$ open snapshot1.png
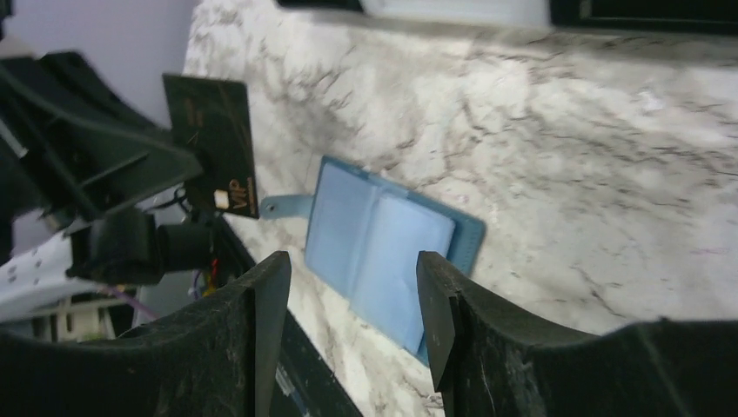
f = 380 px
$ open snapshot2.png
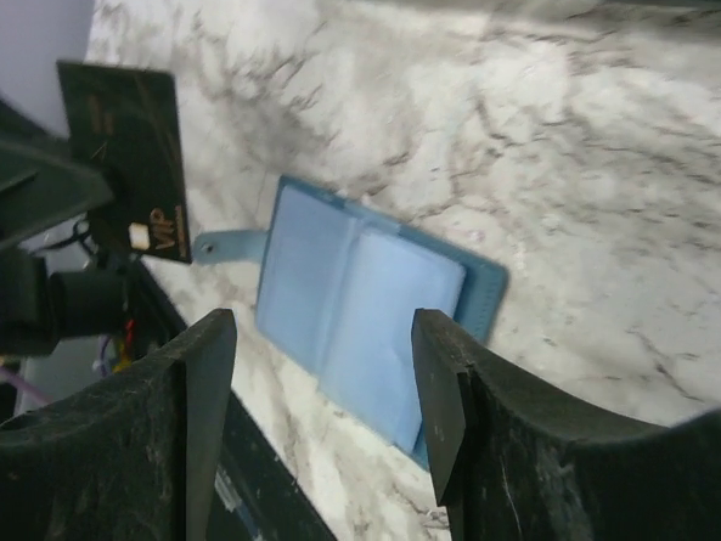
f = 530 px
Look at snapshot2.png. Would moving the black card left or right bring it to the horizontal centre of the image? Right
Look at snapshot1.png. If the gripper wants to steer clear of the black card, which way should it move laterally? Right
